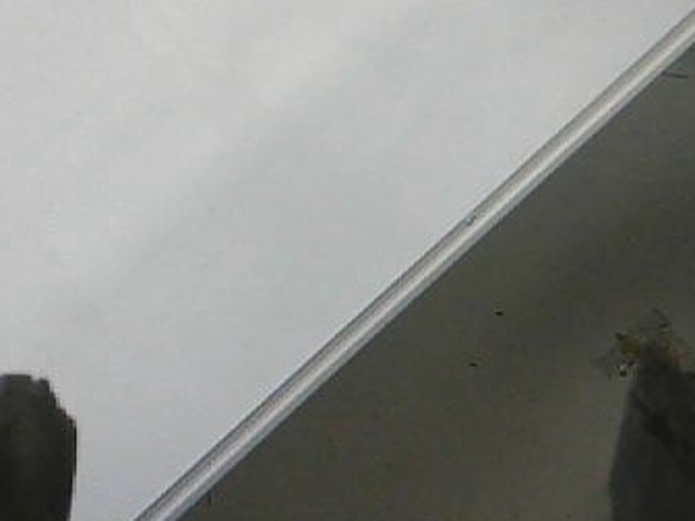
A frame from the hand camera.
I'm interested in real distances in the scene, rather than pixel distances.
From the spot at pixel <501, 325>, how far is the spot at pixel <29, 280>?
Estimated: 32.7 in.
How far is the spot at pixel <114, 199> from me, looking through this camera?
15.3 in from the camera.
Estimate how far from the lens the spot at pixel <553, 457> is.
43.6 in or so.
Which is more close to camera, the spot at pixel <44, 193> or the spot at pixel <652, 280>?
Going with the spot at pixel <44, 193>.
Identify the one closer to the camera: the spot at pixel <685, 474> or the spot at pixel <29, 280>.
It's the spot at pixel <685, 474>.
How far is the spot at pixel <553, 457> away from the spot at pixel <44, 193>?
My estimate is 33.1 in.
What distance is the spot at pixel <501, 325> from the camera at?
I'd estimate 45.5 in.
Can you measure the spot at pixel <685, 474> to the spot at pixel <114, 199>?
I'd say 12.5 in.
